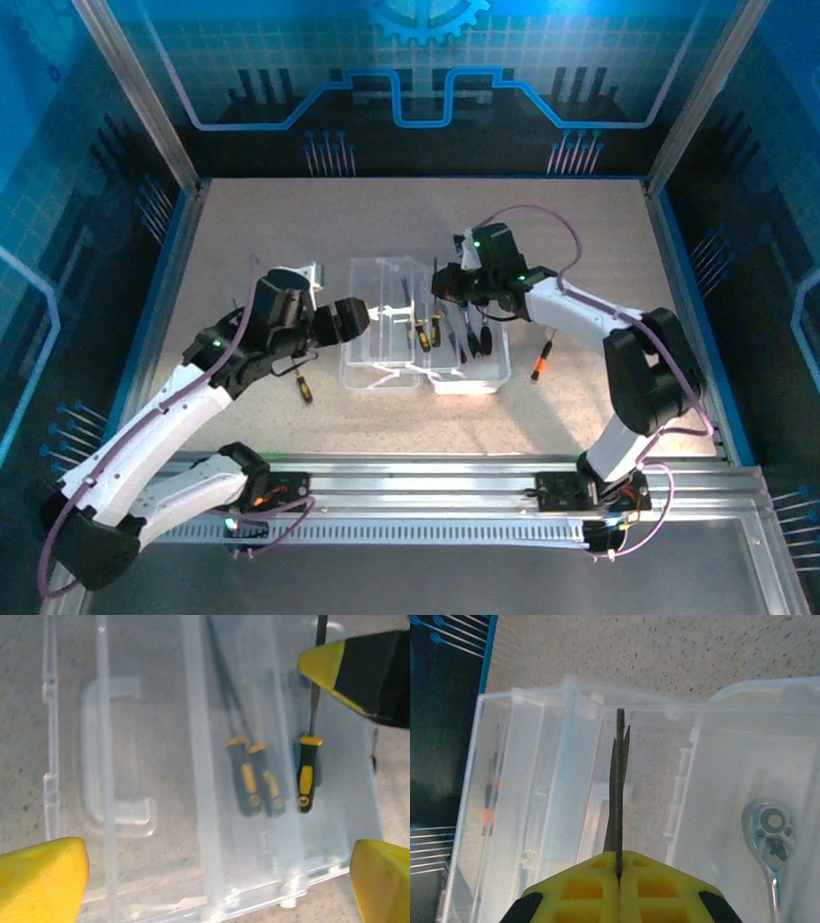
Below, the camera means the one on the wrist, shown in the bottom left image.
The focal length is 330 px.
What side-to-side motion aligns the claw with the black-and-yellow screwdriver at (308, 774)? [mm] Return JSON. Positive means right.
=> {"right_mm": 69}
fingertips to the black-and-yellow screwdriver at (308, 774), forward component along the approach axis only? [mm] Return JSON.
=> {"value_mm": 150}
